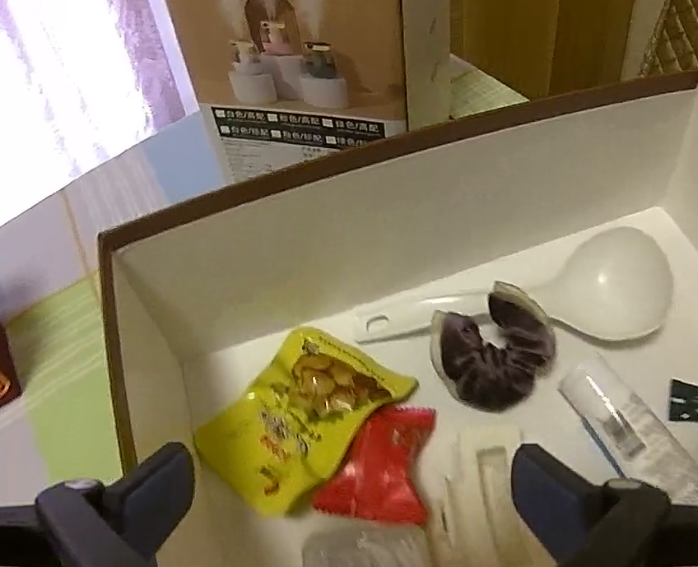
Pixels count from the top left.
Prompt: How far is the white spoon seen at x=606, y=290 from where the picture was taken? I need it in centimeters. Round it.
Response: 34 centimeters

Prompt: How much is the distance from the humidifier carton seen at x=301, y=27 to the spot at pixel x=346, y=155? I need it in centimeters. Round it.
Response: 8 centimeters

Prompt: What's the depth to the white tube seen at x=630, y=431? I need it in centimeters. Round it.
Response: 28 centimeters

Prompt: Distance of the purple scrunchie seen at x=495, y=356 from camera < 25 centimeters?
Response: no

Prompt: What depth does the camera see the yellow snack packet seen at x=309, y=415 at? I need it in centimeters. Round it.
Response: 31 centimeters

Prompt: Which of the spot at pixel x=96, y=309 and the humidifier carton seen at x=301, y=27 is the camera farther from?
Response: the spot at pixel x=96, y=309

